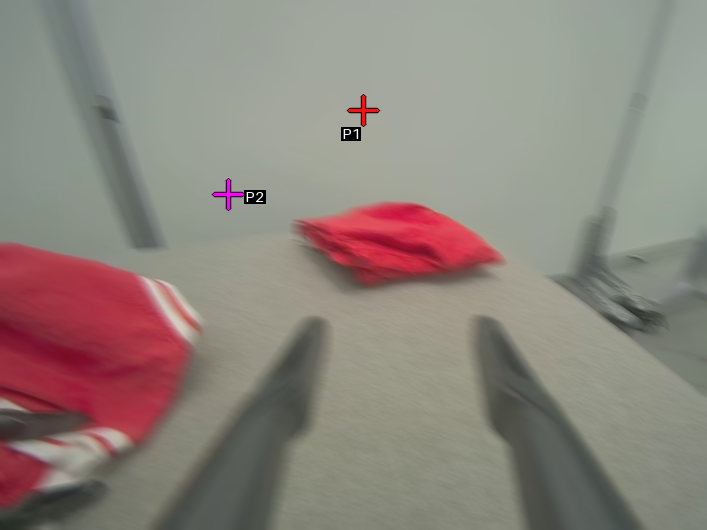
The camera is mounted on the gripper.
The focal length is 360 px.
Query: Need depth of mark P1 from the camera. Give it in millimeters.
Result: 673 mm.
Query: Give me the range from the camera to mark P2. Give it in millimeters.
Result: 701 mm.
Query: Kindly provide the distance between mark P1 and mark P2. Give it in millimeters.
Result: 287 mm.
